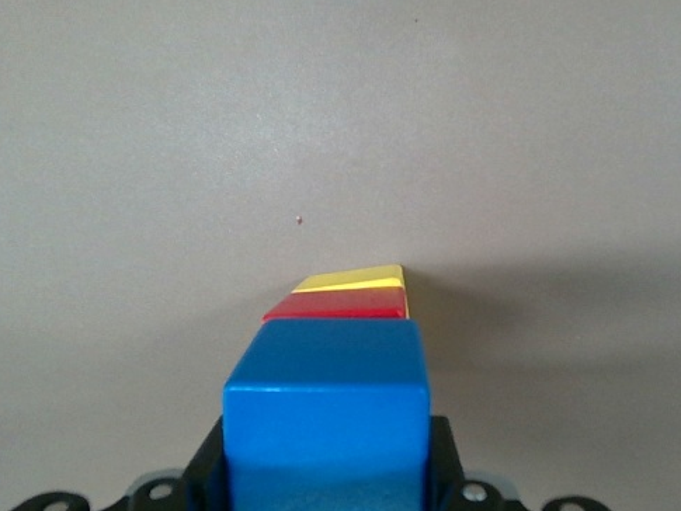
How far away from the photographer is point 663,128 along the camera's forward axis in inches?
10.08

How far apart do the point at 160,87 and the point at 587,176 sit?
220mm

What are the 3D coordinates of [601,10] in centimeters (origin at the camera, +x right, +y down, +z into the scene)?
(12.7, -11.9, 25.3)

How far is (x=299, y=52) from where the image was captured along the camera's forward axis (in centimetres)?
27.1

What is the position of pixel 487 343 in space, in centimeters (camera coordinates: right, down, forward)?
(7.6, 4.5, 27.7)

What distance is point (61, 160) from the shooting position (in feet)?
0.954

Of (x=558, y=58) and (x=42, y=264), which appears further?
(x=42, y=264)

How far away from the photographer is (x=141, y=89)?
11.10 inches

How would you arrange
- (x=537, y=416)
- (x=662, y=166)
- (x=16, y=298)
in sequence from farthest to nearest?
(x=16, y=298) > (x=537, y=416) > (x=662, y=166)

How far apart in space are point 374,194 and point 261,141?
0.063 meters

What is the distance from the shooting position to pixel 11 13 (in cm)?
28.5

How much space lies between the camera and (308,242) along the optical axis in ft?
0.923

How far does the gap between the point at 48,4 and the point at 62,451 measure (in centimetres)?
23.8

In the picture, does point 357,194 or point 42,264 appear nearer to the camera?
point 357,194

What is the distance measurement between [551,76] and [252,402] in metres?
0.218

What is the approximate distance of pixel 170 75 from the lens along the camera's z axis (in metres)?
0.279

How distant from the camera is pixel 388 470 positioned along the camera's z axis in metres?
0.129

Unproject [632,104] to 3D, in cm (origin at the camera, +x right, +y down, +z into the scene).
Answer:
(14.3, -7.4, 25.6)

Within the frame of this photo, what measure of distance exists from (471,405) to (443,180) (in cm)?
11.8

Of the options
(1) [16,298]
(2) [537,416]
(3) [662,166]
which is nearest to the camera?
(3) [662,166]

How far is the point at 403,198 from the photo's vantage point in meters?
0.274

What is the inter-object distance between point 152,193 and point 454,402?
0.628 ft
